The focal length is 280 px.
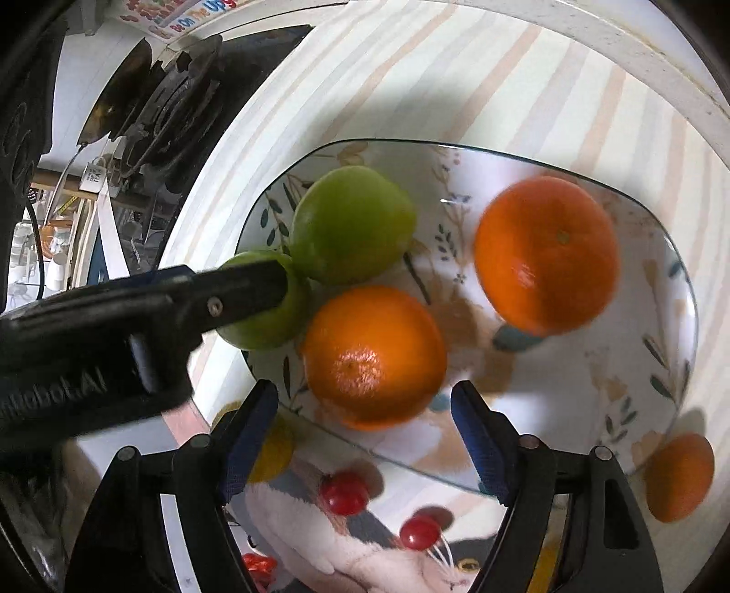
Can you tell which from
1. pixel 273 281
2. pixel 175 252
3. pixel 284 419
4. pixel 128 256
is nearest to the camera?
pixel 273 281

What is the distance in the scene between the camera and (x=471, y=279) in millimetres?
135

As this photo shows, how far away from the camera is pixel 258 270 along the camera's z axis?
9.8cm

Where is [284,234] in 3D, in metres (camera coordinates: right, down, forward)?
(-0.051, -0.049, 0.174)

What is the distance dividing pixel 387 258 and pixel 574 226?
0.250 feet

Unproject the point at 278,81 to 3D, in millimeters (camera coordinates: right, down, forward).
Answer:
(-88, -236, 209)

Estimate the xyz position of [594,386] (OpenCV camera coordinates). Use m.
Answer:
(0.119, 0.039, 0.105)

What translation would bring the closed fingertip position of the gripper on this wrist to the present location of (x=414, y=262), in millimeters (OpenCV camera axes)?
(26, -62, 17)

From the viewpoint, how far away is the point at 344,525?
6.60 inches

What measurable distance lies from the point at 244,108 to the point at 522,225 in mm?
298

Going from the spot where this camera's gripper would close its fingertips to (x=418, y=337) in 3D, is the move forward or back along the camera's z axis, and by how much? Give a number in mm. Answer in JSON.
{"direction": "back", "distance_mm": 27}

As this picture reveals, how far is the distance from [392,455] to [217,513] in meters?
0.10

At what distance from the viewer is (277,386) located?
0.16 m

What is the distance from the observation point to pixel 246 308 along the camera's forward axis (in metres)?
0.09

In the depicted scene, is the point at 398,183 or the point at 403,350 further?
the point at 398,183

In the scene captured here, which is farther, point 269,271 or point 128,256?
point 128,256

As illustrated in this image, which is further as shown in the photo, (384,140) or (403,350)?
(384,140)

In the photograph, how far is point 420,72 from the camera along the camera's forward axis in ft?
0.50

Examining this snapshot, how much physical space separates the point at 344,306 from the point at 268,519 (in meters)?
0.23

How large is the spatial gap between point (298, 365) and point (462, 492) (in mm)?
129

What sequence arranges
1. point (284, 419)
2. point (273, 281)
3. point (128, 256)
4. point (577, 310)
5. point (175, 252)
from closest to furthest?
point (577, 310) → point (273, 281) → point (284, 419) → point (175, 252) → point (128, 256)

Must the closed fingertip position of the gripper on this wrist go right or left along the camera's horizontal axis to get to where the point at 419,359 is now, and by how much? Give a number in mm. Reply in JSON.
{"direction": "right", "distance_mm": 19}

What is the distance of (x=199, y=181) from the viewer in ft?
0.80

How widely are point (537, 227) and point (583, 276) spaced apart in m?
0.02

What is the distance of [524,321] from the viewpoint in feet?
0.31

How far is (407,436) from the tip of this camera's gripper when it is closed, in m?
0.04

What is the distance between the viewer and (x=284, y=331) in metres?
0.14
